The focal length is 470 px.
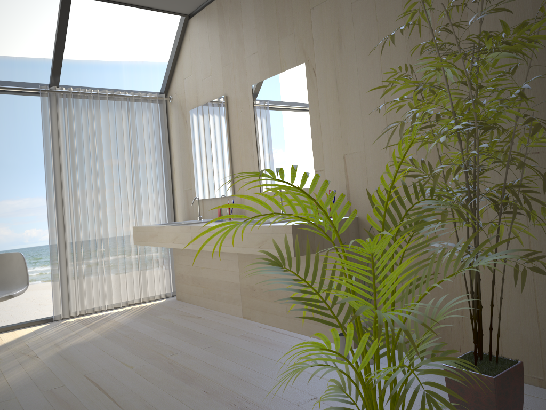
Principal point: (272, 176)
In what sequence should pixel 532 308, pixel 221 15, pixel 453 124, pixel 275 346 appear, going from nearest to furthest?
1. pixel 453 124
2. pixel 532 308
3. pixel 275 346
4. pixel 221 15

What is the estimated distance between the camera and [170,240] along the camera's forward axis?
3.85 m

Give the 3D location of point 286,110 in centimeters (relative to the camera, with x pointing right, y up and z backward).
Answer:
(10, 48, -345)

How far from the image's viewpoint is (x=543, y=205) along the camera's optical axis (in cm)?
164

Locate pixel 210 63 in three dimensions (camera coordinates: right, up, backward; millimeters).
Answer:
(-562, 1025, -4273)

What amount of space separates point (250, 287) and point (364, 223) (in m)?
1.21

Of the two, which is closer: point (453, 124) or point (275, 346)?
point (453, 124)

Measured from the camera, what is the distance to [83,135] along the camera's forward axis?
4429mm

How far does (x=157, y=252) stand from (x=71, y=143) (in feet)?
4.34

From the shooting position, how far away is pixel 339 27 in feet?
9.78

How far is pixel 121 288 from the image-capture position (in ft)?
14.8

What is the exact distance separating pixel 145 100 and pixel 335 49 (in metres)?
2.44

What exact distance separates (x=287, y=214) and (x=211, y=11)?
11.0 ft

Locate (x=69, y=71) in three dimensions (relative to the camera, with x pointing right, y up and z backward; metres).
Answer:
(-6.03, 3.11, -13.96)

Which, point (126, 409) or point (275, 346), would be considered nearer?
point (126, 409)

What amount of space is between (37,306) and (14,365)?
11476mm

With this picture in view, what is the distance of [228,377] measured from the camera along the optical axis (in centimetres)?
251

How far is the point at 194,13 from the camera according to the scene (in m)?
4.47

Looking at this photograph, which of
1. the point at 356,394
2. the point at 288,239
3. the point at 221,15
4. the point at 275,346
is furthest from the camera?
the point at 221,15

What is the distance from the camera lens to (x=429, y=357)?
8.35 feet

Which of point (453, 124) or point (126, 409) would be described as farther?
point (126, 409)

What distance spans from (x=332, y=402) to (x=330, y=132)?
1.63 meters

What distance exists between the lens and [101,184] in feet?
14.7
